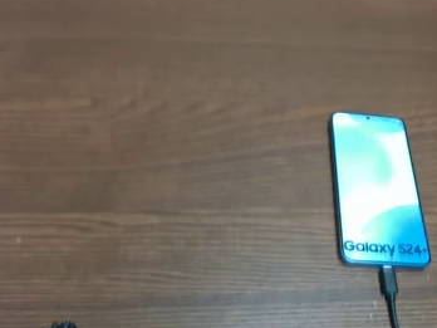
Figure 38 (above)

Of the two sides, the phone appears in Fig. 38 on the right.
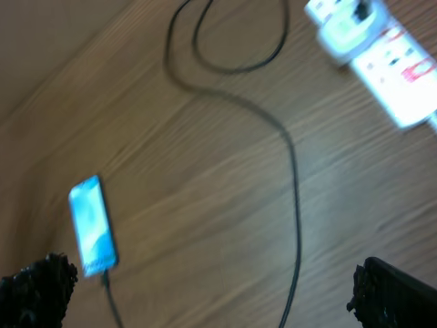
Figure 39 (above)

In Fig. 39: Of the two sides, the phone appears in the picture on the left.
